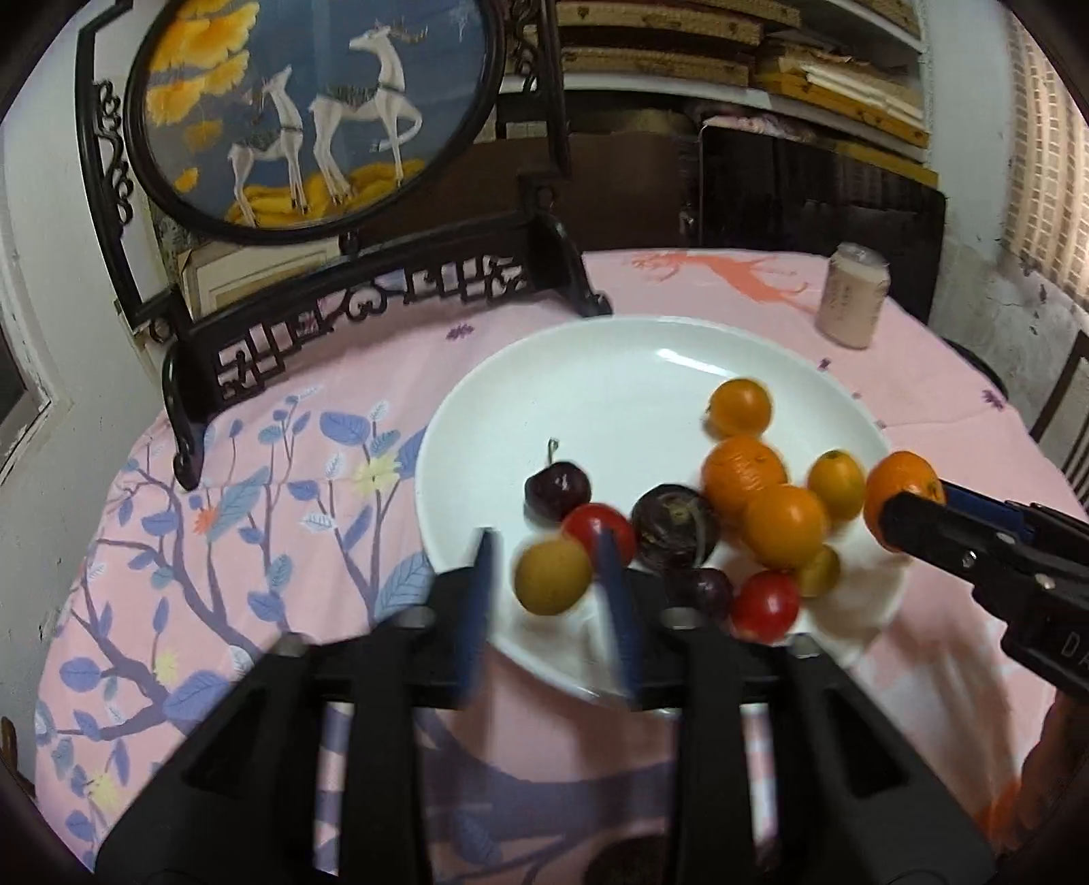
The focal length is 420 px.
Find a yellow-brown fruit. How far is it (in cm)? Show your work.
Position in the image: (552, 576)
Edges: (515, 595), (589, 556)
Size in the image = sqrt((589 - 515)^2 + (595 - 556)^2) = 84 px
Physical size: about 2.4 cm
Distance from the camera = focal length * physical size / size in the image = 420 * 2.4 / 84 = 12.0 cm
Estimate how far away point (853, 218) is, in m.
1.054
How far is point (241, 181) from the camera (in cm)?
20.2
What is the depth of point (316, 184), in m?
0.239
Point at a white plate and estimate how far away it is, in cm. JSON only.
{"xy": [613, 355], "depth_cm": 28.1}
